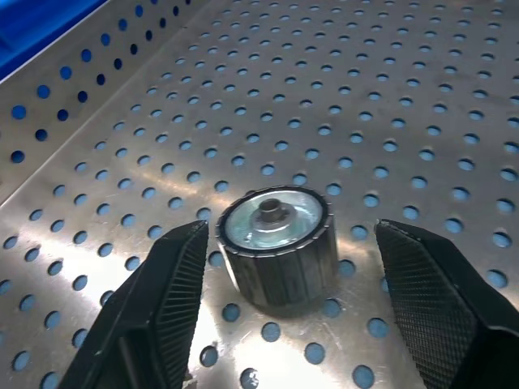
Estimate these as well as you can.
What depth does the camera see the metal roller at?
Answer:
10.0 centimetres, roughly.
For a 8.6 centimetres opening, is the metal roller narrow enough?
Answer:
yes
